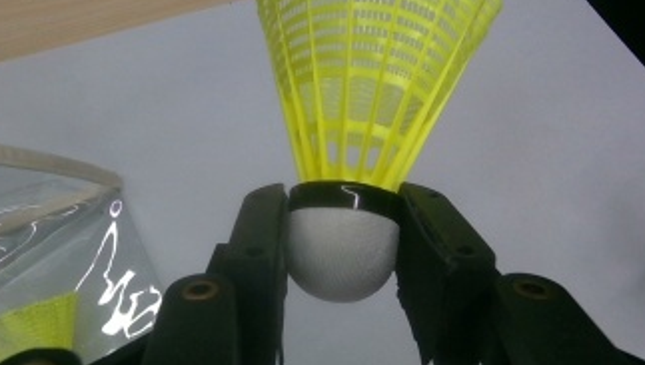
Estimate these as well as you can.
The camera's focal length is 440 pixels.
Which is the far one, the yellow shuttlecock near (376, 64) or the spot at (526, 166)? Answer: The spot at (526, 166).
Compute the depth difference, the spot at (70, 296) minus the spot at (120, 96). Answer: -0.059 metres.
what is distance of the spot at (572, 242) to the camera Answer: 0.379 metres.
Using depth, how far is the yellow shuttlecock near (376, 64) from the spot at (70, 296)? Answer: 0.249 metres.
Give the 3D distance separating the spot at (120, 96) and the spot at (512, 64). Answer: 0.365 metres.
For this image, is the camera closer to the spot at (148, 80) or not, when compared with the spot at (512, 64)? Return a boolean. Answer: True
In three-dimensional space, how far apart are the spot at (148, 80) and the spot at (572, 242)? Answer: 0.371 metres.
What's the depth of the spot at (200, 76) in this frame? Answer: 0.333 metres.
